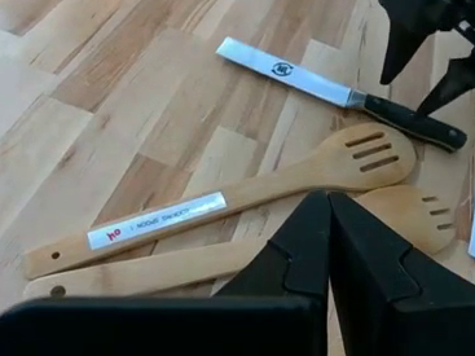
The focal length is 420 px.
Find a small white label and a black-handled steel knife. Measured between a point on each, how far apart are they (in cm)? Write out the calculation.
Small white label: pixel (113, 233), depth: about 26.6 cm
Black-handled steel knife: pixel (427, 128), depth: about 37.6 cm
Difference in the image plane: about 24.7 cm
Depth difference = 37.6 - 26.6 = 11.0 cm
Straight-line distance = sqrt(difference in the image plane^2 + depth difference^2) = sqrt(24.7^2 + 11.0^2) = 27.0 cm
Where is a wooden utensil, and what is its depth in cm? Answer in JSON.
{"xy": [360, 161], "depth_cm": 35.3}
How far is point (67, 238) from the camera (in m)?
0.26
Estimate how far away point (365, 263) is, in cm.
6.9
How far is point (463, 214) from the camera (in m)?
0.35
